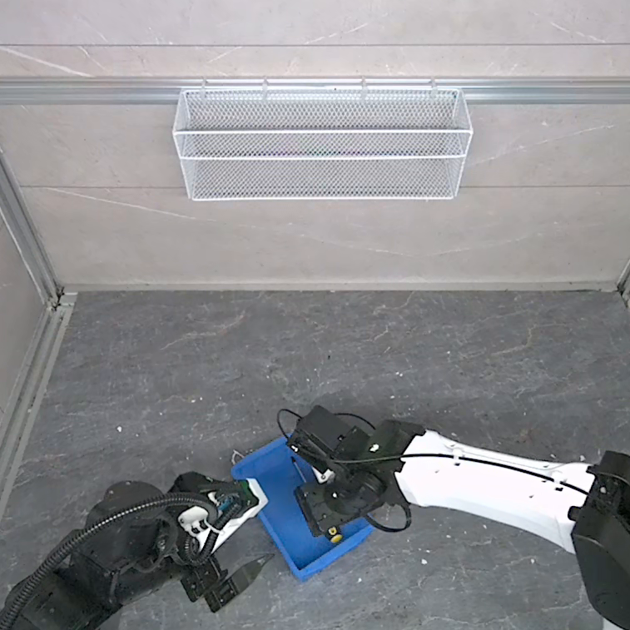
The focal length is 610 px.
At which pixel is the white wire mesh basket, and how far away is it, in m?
(401, 151), 0.959 m
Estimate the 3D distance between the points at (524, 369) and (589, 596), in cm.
64.0
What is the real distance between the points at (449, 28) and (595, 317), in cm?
62.9
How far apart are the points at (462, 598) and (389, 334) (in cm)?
49.2
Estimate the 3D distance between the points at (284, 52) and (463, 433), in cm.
66.8
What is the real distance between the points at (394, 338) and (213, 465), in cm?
41.7
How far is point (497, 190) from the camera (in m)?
1.099
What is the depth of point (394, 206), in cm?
114.7
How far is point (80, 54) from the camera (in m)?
0.908
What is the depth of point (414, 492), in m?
0.603
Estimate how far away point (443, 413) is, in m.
1.049
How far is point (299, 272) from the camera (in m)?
1.248
